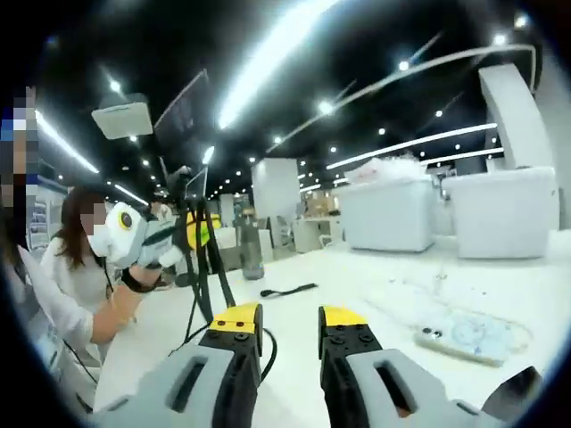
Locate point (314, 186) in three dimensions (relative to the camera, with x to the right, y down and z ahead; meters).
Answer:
(0.598, -0.849, 5.772)

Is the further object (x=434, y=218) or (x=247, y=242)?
(x=434, y=218)

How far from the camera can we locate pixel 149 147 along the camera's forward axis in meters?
2.991

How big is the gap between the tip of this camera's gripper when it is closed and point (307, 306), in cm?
25.8

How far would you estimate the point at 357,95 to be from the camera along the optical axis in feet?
8.260

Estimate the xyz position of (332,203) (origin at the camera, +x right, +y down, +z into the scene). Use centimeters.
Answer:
(91.5, -25.8, 457.9)

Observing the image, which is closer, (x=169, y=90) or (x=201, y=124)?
(x=201, y=124)

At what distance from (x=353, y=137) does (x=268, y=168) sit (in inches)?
100.76

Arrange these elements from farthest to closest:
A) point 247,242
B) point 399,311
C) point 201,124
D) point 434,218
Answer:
point 201,124 > point 434,218 > point 247,242 > point 399,311

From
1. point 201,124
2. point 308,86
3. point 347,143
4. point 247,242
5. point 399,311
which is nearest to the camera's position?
point 399,311

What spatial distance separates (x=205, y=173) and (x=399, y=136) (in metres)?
5.064

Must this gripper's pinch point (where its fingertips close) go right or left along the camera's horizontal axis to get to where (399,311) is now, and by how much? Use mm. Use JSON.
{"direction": "right", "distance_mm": 169}

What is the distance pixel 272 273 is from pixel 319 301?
0.274 metres

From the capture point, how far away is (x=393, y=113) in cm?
326.0

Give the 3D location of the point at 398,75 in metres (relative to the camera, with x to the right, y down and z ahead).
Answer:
(1.467, -1.978, 1.830)

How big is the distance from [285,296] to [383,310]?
8.90 inches

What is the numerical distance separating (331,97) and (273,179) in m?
2.983

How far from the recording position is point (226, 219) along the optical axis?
542.3cm

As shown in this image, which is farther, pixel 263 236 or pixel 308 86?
pixel 308 86

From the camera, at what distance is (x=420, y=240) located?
1.799 feet

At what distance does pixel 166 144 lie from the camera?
2.881 feet

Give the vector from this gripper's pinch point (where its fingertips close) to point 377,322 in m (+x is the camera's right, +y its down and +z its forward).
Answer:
(0.122, 0.119, 0.119)

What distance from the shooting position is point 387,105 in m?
3.003

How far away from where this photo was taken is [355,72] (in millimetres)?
2173

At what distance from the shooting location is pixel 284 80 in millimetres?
2425

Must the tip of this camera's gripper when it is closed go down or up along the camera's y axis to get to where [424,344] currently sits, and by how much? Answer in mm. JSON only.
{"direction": "down", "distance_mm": 115}

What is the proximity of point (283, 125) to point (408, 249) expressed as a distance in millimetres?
3889
